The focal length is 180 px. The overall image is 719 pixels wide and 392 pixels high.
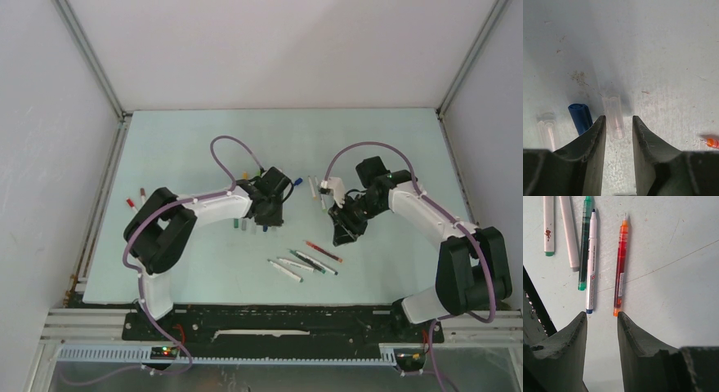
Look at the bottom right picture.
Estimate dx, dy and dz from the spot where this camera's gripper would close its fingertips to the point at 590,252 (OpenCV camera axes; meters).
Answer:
(-0.021, -0.068, 0.064)

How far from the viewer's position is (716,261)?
0.609 ft

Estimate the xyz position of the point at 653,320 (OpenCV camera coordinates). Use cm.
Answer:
(4.0, 3.3, 22.4)

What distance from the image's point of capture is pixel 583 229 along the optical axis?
20.8cm

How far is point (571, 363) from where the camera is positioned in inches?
3.39

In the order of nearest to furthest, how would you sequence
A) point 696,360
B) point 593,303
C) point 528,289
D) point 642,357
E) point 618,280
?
1. point 696,360
2. point 642,357
3. point 618,280
4. point 593,303
5. point 528,289

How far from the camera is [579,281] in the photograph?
231 millimetres

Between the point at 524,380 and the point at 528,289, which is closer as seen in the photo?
the point at 524,380

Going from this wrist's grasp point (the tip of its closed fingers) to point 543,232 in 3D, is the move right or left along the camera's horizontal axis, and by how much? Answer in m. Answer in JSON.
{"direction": "left", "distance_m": 0.092}

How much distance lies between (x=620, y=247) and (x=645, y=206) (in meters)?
0.049

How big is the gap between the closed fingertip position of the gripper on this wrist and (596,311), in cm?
9.9

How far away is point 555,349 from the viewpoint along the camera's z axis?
72 mm

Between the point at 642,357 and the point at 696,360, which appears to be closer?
the point at 696,360

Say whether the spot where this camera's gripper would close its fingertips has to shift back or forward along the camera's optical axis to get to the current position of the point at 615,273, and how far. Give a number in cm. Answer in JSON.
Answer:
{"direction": "forward", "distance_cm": 7.3}

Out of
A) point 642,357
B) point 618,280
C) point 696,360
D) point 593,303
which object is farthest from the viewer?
point 593,303

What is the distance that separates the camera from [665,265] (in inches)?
7.90

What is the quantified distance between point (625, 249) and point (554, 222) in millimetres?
105

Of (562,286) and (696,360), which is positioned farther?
(562,286)

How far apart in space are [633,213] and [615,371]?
219mm

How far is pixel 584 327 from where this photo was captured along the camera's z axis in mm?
138

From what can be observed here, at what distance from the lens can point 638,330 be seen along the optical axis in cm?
10.2

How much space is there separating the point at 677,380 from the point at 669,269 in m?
0.170

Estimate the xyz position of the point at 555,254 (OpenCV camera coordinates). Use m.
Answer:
(-0.092, -0.056, 0.239)

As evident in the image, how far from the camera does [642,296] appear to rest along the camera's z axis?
0.219 metres

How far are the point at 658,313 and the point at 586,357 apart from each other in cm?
13.8

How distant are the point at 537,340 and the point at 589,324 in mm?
117

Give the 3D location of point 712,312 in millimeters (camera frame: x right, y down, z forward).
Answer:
(98, 20, 201)
